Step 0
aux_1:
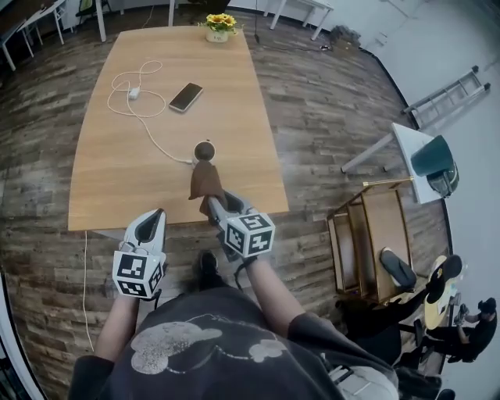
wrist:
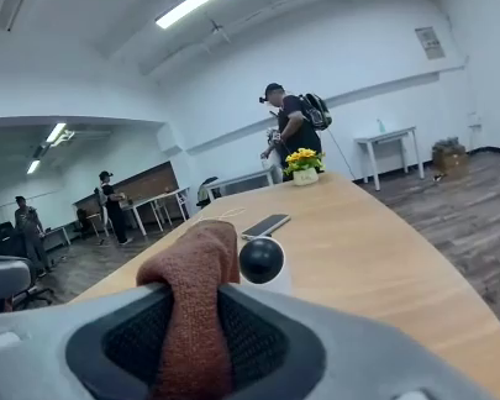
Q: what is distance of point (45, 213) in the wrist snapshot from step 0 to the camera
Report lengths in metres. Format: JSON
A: {"value_m": 3.56}
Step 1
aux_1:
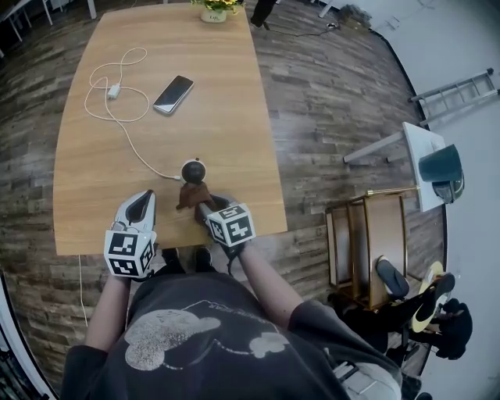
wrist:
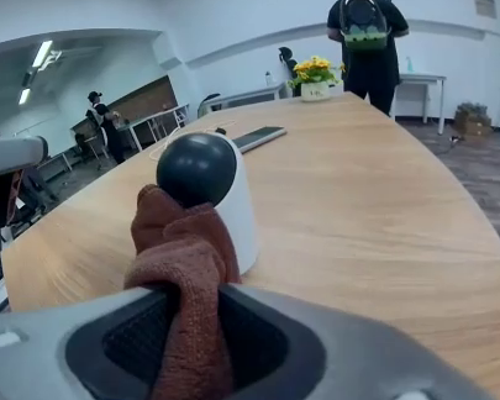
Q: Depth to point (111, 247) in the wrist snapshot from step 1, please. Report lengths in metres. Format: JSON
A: {"value_m": 0.19}
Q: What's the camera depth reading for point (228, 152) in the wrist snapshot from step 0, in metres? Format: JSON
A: {"value_m": 3.41}
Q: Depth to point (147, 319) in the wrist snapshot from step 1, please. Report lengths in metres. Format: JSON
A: {"value_m": 0.07}
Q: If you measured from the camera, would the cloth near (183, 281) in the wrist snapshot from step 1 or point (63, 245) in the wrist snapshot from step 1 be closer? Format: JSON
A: {"value": "cloth near (183, 281) in the wrist snapshot from step 1"}
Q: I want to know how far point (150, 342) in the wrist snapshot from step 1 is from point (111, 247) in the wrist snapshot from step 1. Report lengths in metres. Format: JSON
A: {"value_m": 0.18}
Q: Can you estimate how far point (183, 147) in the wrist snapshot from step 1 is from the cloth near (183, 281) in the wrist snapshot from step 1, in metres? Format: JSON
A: {"value_m": 0.08}
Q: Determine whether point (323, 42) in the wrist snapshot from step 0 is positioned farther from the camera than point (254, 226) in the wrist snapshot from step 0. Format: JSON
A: {"value": true}
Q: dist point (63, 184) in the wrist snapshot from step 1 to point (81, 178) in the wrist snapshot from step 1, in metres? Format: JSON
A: {"value_m": 0.69}
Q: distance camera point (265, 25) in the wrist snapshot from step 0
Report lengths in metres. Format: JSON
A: {"value_m": 2.50}
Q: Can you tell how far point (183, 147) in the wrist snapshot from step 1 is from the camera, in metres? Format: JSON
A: {"value_m": 0.11}
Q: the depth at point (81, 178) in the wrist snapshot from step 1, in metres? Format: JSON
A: {"value_m": 3.17}
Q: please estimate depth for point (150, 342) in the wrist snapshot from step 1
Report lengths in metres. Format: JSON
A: {"value_m": 0.07}
